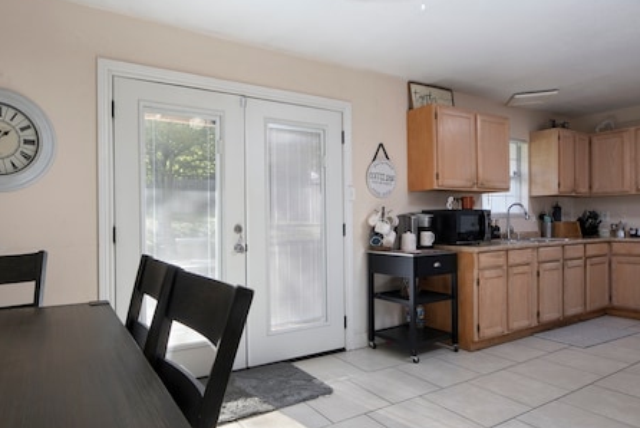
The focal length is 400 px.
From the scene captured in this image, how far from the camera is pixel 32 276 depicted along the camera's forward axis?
156 centimetres

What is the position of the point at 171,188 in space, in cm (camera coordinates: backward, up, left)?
(-263, 17, 103)

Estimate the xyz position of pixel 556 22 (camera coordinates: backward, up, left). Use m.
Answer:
(-2.95, 1.31, -1.58)

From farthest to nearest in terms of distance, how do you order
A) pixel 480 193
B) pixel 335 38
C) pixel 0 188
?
pixel 480 193 → pixel 335 38 → pixel 0 188

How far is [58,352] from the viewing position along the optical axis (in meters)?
0.95

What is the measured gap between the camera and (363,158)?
366cm

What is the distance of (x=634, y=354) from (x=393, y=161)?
8.36 ft

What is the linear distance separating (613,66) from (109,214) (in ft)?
14.5

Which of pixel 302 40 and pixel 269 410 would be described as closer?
pixel 269 410

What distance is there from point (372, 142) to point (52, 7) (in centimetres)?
262

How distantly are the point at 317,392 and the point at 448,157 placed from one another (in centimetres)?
242

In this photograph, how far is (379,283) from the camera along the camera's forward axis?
3.74 metres

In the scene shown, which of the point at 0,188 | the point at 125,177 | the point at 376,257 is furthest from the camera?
the point at 376,257

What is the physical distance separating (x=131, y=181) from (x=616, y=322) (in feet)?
17.0

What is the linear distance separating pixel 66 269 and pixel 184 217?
801 mm

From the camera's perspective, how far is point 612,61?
378 cm

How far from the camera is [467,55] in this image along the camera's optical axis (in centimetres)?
343

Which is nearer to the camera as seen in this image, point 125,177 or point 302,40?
point 125,177

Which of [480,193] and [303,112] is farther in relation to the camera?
[480,193]

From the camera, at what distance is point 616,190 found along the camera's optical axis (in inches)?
205

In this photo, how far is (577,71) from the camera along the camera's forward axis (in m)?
3.98

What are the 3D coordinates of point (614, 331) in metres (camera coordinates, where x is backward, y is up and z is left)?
(-4.39, -1.19, -2.93)

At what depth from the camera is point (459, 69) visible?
3770 millimetres
